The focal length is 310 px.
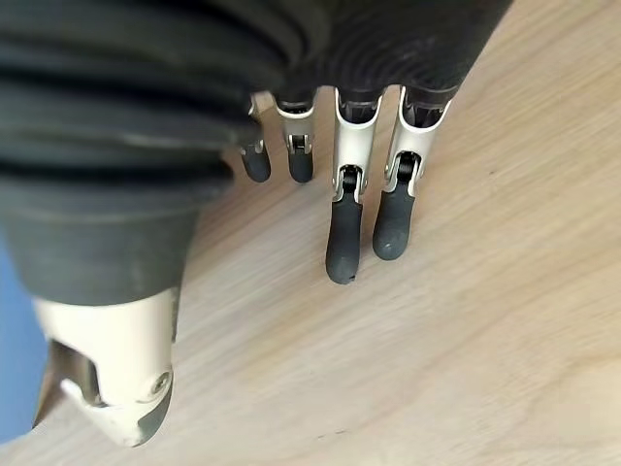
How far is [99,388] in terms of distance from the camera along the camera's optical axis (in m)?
0.07

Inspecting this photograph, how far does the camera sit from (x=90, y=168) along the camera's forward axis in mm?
40

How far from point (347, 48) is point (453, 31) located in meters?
0.02

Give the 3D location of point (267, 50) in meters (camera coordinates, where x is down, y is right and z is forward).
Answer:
(-0.032, -0.005, 0.049)

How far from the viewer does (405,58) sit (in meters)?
0.07

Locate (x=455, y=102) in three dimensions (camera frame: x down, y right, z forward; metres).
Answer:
(-0.078, 0.086, 0.164)

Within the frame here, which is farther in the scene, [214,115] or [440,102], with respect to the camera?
[440,102]

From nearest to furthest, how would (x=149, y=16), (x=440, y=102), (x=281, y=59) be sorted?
(x=149, y=16), (x=281, y=59), (x=440, y=102)

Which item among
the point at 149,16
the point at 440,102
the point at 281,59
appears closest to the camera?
the point at 149,16

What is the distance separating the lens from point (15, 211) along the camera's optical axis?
4.2 cm

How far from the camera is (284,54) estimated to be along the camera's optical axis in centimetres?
5.4

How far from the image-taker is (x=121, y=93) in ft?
0.12

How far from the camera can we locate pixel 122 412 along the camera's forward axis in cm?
7.9

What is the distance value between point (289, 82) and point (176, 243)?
0.04 metres

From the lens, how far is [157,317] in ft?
0.21

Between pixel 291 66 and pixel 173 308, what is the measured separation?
0.06 metres

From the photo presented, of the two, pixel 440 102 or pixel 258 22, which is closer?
pixel 258 22

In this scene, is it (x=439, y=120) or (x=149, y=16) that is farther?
(x=439, y=120)

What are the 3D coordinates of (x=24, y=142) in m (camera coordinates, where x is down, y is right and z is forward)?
(-0.013, -0.034, 0.038)

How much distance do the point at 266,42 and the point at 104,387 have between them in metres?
0.08

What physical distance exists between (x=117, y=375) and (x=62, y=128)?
0.06m

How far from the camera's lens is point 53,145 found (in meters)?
0.04

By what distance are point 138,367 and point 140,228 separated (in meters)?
0.04
